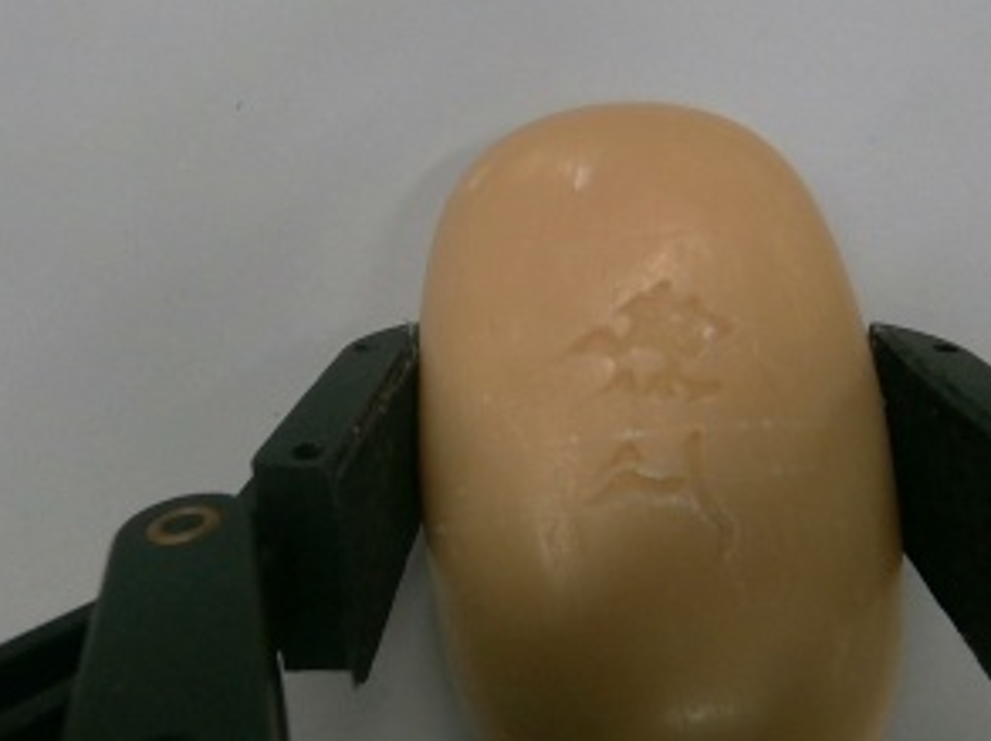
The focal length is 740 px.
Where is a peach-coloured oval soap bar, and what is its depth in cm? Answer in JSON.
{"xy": [661, 505], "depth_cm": 7.5}
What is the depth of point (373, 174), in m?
0.12
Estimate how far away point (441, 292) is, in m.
0.09
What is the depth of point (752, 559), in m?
0.07
